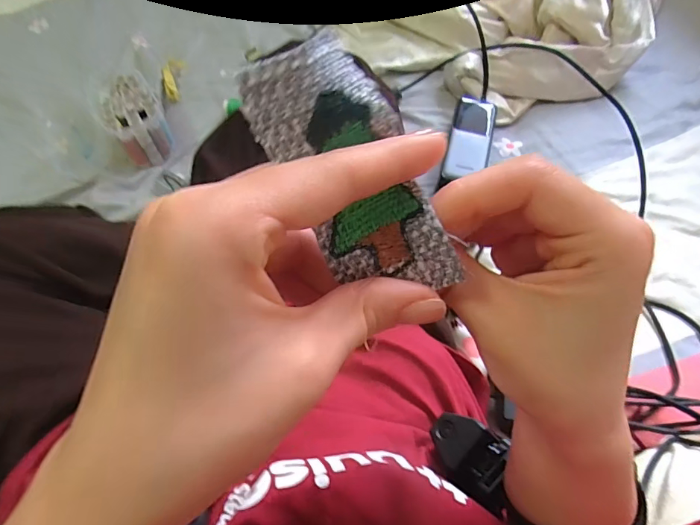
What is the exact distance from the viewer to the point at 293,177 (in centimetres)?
10.5

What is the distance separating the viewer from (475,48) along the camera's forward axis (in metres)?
0.615

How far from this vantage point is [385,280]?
0.439 feet

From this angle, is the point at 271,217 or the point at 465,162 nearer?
the point at 271,217

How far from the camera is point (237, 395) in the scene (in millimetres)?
100

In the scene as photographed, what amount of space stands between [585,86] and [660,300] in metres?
0.303

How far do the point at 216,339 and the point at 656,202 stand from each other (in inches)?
23.66

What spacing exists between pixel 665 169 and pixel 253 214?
0.637m

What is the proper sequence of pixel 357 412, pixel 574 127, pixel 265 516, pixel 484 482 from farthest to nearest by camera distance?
pixel 574 127 > pixel 357 412 > pixel 484 482 > pixel 265 516

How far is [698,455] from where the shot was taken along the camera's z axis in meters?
0.347

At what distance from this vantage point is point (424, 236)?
0.135 m

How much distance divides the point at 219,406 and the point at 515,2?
72.2 cm

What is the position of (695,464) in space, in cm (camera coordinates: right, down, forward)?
(26.1, 15.3, 33.7)

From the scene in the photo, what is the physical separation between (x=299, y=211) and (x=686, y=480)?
1.240ft

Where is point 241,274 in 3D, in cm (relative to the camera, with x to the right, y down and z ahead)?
(-2.4, 0.3, 9.9)

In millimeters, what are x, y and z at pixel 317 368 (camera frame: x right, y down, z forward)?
(-8, 27, 113)

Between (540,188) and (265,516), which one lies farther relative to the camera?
(265,516)

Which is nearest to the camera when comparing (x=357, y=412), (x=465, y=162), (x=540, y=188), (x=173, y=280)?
(x=173, y=280)

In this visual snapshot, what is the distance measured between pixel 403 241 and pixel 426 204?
0.043 feet

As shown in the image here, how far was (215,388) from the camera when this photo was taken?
9.7cm

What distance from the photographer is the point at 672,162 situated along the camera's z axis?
1.876 feet

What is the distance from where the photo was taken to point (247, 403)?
10.1 cm

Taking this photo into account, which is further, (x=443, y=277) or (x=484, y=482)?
(x=484, y=482)
